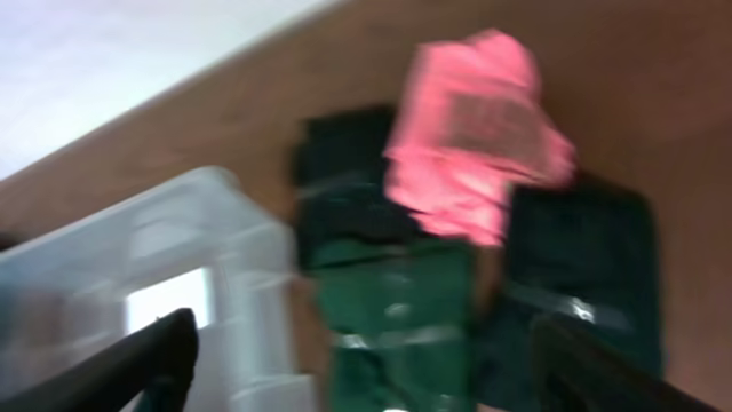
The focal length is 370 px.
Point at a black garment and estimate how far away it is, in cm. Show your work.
Position in the image: (580, 262)
Edges: (498, 298), (657, 291)
Size in pixels = sqrt((657 - 498)^2 + (298 - 291)^2) = 159 px
Actual size ≈ 11.9 cm
Distance from the camera = focal length * actual size / size in pixels = 370 * 11.9 / 159 = 27.7 cm
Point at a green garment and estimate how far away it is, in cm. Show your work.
Position in the image: (392, 290)
Edges: (330, 325), (467, 324)
Size in pixels = sqrt((467 - 330)^2 + (325 - 324)^2) = 137 px
Actual size ≈ 11.9 cm
Distance from the camera = focal length * actual size / size in pixels = 370 * 11.9 / 137 = 32.1 cm
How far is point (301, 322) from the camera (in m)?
0.390
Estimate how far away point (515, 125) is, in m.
0.342
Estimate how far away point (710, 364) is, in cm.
27.1
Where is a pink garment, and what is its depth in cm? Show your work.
Position in the image: (476, 143)
Edges: (401, 111), (572, 166)
Size in pixels = sqrt((572 - 401)^2 + (166 - 111)^2) = 180 px
Actual size ≈ 16.6 cm
Distance from the camera = focal length * actual size / size in pixels = 370 * 16.6 / 180 = 34.1 cm
